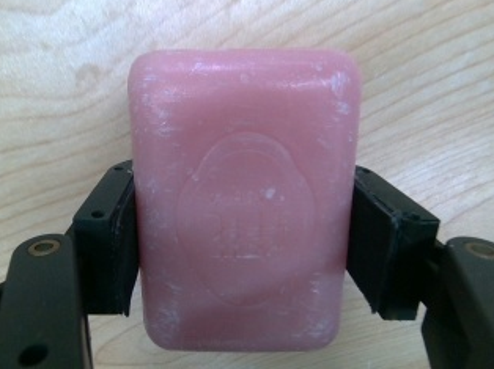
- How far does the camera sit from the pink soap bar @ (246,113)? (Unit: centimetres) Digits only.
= 6.9
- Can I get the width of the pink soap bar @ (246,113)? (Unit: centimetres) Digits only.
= 4.7
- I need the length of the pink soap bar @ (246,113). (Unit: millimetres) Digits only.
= 69
